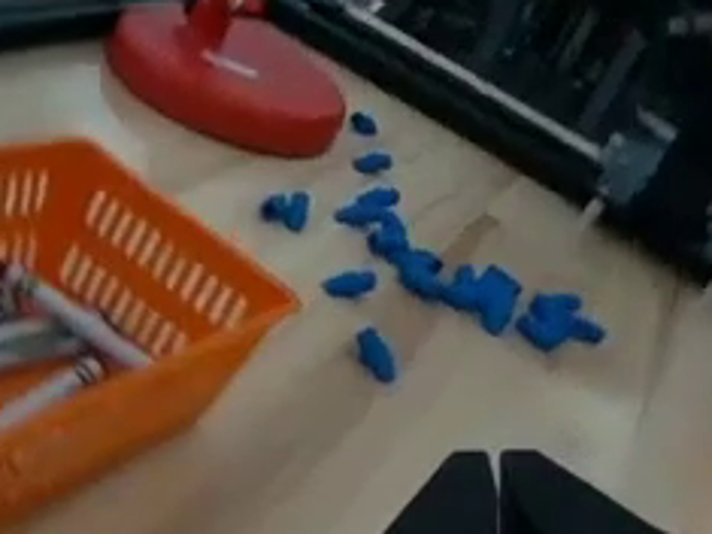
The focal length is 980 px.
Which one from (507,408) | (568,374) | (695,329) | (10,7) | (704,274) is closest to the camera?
(507,408)

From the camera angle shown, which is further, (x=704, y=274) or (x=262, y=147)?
(x=704, y=274)

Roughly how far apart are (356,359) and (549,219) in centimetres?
30.1

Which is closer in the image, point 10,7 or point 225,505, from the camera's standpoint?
point 225,505

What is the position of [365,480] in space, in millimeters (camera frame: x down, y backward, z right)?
(81, -366, 4)

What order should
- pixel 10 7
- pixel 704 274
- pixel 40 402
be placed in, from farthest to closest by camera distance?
pixel 704 274 → pixel 10 7 → pixel 40 402

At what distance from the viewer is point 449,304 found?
515 millimetres

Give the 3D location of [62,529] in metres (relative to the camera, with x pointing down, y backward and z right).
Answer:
(0.078, -0.291, -0.086)

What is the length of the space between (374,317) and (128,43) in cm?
22.6

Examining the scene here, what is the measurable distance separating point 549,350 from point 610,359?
45mm

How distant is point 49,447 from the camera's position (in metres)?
0.269

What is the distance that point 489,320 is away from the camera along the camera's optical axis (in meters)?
0.512

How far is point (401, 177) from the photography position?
2.096ft

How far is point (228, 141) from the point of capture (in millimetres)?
569

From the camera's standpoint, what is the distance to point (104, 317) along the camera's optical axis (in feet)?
1.208

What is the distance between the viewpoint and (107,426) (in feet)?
0.952

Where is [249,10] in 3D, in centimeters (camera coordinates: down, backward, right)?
(-14.8, -58.8, -6.0)

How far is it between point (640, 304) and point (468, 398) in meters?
0.231

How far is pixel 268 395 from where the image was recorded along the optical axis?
0.386 metres

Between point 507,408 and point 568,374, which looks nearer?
point 507,408

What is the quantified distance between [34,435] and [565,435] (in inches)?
10.76

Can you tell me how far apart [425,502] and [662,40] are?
1.910 feet

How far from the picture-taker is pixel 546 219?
2.259ft
